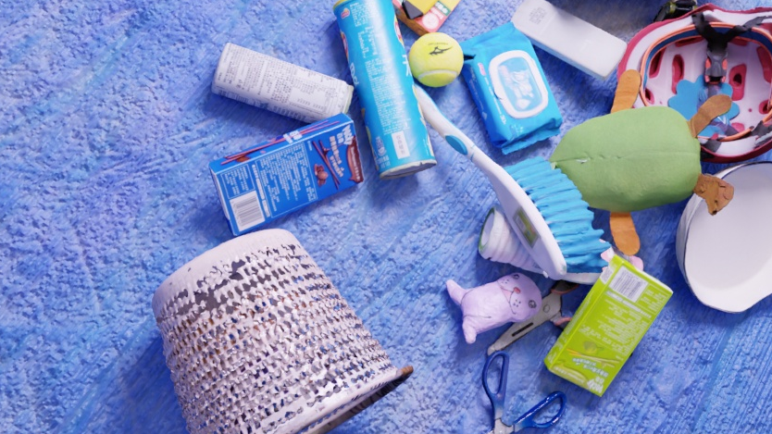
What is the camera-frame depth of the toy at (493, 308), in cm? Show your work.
Edges: (461, 324), (541, 295)
Actual size across the view ≈ 9.9 cm
Apparent size = sqrt((541 - 461)^2 + (324 - 295)^2) = 85 px
Focal length ≈ 850 px
Distance = focal length * actual size / apparent size = 850 * 9.9 / 85 = 99.0 cm
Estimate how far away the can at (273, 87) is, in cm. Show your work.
Edges: (217, 65), (348, 109)
Actual size across the view ≈ 15.5 cm
Apparent size = sqrt((348 - 217)^2 + (109 - 65)^2) = 138 px
Distance = focal length * actual size / apparent size = 850 * 15.5 / 138 = 95.5 cm
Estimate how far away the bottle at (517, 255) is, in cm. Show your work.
Edges: (487, 213), (644, 269)
Actual size across the view ≈ 20.0 cm
Apparent size = sqrt((644 - 487)^2 + (269 - 213)^2) = 167 px
Distance = focal length * actual size / apparent size = 850 * 20.0 / 167 = 101.8 cm
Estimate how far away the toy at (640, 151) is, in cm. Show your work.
Edges: (588, 205), (730, 97)
Actual size across the view ≈ 21.2 cm
Apparent size = sqrt((730 - 588)^2 + (205 - 97)^2) = 178 px
Distance = focal length * actual size / apparent size = 850 * 21.2 / 178 = 101.2 cm
